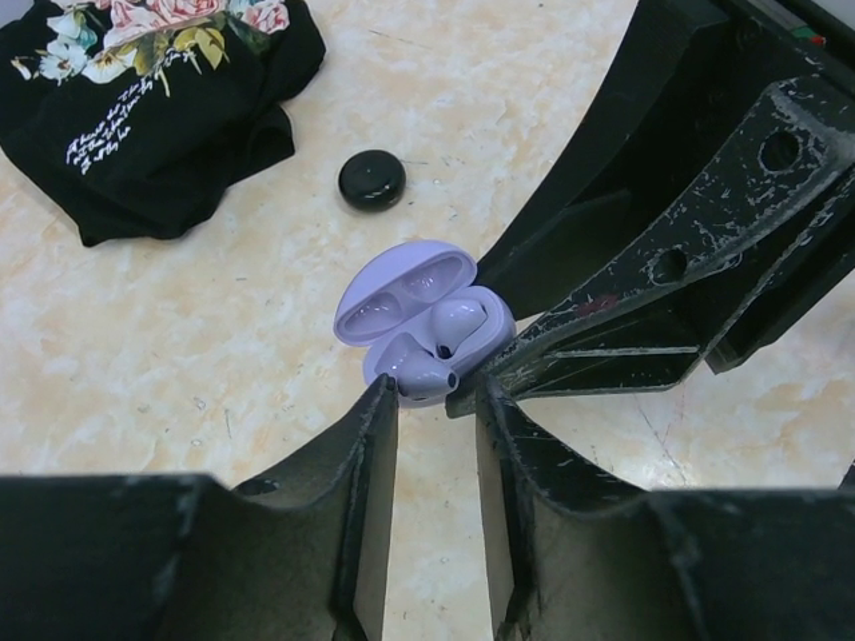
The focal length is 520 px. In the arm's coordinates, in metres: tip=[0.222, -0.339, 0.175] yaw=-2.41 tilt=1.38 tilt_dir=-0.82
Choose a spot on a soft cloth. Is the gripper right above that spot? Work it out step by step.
Soft cloth: at (138, 103)
Spot straight below the gripper: (439, 392)
Error right in the picture ≈ -0.217 m
Error up in the picture ≈ 0.246 m
Picture right, in the arm's axes = (cos(yaw), sin(yaw)) = (cos(-2.41), sin(-2.41)) = (-0.744, -0.668)
Picture up, in the arm's axes = (-sin(yaw), cos(yaw)) = (0.668, -0.744)
Move = error right × picture right + error up × picture up = -0.217 × (-0.744, -0.668) + 0.246 × (0.668, -0.744) = (0.326, -0.038) m
Target = tip + move = (0.222, -0.339) + (0.326, -0.038) = (0.548, -0.377) m
Distance to move = √(0.326² + (-0.038)²) = 0.328 m
Lined up (within 0.02 m)? 0.328 ≥ 0.02, so no
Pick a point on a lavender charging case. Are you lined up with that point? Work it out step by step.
Lavender charging case: at (388, 303)
Spot straight below the gripper: (439, 392)
Error right in the picture ≈ -0.013 m
Error up in the picture ≈ 0.024 m
Picture right, in the arm's axes = (cos(yaw), sin(yaw)) = (cos(-2.41), sin(-2.41)) = (-0.744, -0.668)
Picture up, in the arm's axes = (-sin(yaw), cos(yaw)) = (0.668, -0.744)
Move = error right × picture right + error up × picture up = -0.013 × (-0.744, -0.668) + 0.024 × (0.668, -0.744) = (0.026, -0.009) m
Target = tip + move = (0.222, -0.339) + (0.026, -0.009) = (0.248, -0.348) m
Distance to move = √(0.026² + (-0.009)²) = 0.028 m
Lined up (within 0.02 m)? 0.028 ≥ 0.02, so no
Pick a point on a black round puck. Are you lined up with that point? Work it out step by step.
Black round puck: at (372, 179)
Spot straight below the gripper: (439, 392)
Error right in the picture ≈ -0.064 m
Error up in the picture ≈ 0.208 m
Picture right, in the arm's axes = (cos(yaw), sin(yaw)) = (cos(-2.41), sin(-2.41)) = (-0.744, -0.668)
Picture up, in the arm's axes = (-sin(yaw), cos(yaw)) = (0.668, -0.744)
Move = error right × picture right + error up × picture up = -0.064 × (-0.744, -0.668) + 0.208 × (0.668, -0.744) = (0.187, -0.112) m
Target = tip + move = (0.222, -0.339) + (0.187, -0.112) = (0.409, -0.451) m
Distance to move = √(0.187² + (-0.112)²) = 0.218 m
Lined up (within 0.02 m)? 0.218 ≥ 0.02, so no
